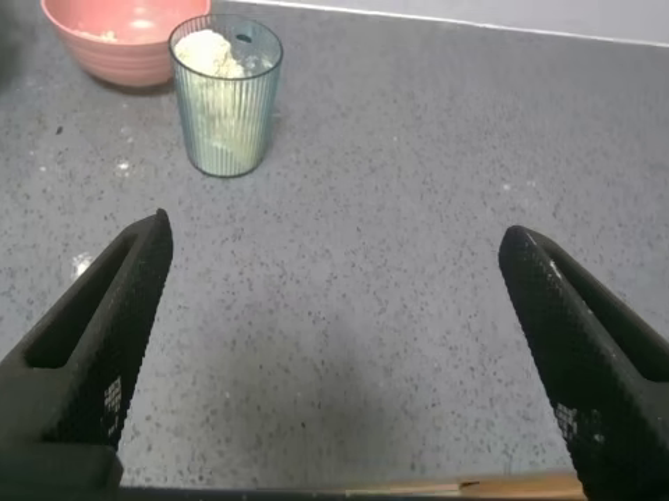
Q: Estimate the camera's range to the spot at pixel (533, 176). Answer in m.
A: Approx. 0.479 metres.
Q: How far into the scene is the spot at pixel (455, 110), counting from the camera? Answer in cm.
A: Approx. 51.7 centimetres.
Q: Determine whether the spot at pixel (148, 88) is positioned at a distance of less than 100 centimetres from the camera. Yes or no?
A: Yes.
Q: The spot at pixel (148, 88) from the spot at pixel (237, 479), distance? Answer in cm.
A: Approx. 37.4 centimetres.
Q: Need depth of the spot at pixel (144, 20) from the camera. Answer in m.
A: Approx. 0.467 metres.
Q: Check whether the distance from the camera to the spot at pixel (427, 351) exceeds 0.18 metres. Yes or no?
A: Yes.
